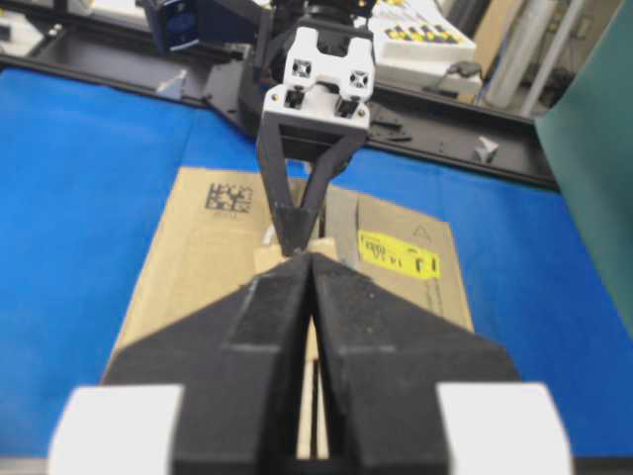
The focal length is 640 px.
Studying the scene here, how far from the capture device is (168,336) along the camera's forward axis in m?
0.10

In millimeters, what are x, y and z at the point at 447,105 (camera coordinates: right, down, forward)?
(192, -200, 915)

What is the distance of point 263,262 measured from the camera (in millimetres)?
397

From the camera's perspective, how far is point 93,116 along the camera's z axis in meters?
0.69

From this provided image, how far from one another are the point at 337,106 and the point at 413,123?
53.2 cm

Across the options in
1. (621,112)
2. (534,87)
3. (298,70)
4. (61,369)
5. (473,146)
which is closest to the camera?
(298,70)

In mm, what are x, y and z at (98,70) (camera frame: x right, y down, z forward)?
(-258, -211, 773)

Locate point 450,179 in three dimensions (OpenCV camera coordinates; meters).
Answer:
(0.168, -0.081, 0.781)

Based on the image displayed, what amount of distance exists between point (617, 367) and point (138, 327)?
44.7 centimetres

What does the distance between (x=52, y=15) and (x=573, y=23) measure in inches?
83.68

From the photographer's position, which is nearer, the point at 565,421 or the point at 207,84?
the point at 565,421

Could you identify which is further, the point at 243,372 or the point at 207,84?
the point at 207,84

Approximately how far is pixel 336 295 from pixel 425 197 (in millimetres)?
628

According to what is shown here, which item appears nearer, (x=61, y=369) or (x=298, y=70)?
(x=298, y=70)

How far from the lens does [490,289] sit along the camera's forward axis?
628 mm

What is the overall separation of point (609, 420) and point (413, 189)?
1.065ft

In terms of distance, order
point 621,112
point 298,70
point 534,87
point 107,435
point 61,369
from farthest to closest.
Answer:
point 534,87 → point 621,112 → point 61,369 → point 298,70 → point 107,435

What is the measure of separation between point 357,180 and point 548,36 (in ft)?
7.82

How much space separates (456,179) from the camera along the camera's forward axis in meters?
0.79

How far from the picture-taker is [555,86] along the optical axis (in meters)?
2.87

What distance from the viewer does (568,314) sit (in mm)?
627

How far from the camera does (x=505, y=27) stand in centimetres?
261.6

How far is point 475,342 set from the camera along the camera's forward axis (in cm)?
9.9
